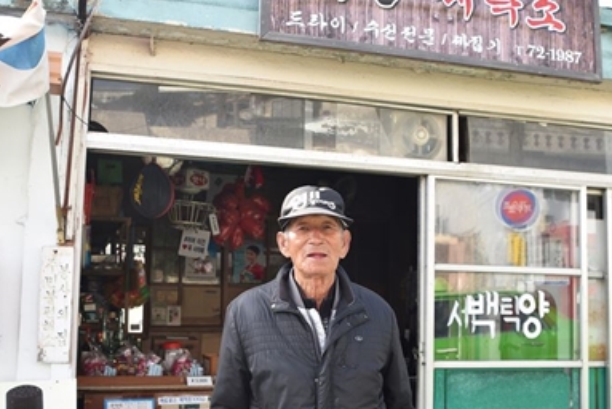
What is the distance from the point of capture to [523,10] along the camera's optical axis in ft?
16.4

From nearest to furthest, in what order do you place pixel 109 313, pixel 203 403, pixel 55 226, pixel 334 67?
1. pixel 55 226
2. pixel 334 67
3. pixel 203 403
4. pixel 109 313

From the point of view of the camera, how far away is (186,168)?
7.06m

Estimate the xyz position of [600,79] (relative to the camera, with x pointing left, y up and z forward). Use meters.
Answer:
(-2.26, 0.96, 5.04)

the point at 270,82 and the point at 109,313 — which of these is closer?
the point at 270,82

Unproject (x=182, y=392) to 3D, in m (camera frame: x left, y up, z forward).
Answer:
(1.11, -1.69, 5.79)

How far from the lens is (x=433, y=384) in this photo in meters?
4.81

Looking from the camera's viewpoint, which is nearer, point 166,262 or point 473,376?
point 473,376

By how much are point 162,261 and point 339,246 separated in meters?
5.13

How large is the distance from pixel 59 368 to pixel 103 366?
2021 millimetres

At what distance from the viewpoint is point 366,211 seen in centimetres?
781

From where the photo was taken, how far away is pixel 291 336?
253 centimetres

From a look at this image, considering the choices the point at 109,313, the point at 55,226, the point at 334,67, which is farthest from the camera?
the point at 109,313

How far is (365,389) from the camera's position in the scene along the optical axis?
2525 mm

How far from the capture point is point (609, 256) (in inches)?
211

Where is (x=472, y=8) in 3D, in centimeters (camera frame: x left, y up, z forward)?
(-122, 143, 485)

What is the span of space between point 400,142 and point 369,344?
2662 mm

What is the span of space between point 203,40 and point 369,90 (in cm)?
126

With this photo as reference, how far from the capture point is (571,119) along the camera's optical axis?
5362mm

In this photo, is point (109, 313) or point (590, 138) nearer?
point (590, 138)

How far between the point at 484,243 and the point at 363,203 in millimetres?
2764

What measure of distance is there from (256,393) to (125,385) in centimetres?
351

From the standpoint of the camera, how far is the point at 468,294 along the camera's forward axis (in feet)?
16.5
